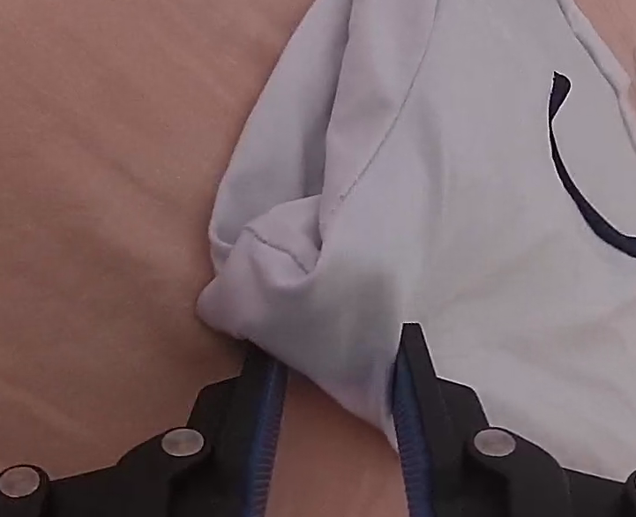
Operator: Is the distance from the camera to point x=36, y=31 smaller than the distance from the camera to point x=501, y=41? Write 1 for yes and 0 for no.
Robot: 1
Operator: Distance of point x=123, y=308 from the lens? Report lengths in centimetres.
Robot: 11.7 cm.
Operator: Point x=66, y=367 and point x=193, y=41: how much farther off is the second one? Report lengths in centimetres.
Robot: 2.7 cm.
Operator: Please report the distance between the lens and point x=323, y=323. Report lengths in centimetres.
Robot: 11.7 cm.
